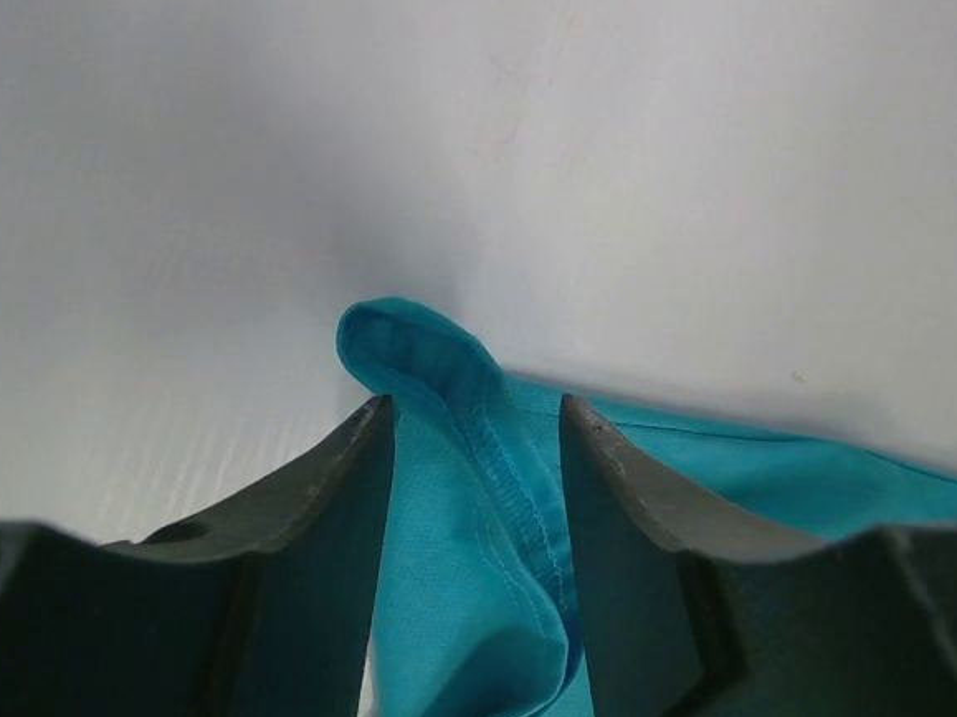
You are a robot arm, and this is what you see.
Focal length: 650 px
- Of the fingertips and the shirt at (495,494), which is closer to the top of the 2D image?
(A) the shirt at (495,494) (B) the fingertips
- B
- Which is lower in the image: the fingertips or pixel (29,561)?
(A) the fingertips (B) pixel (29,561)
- B
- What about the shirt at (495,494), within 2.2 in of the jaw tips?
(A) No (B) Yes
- B
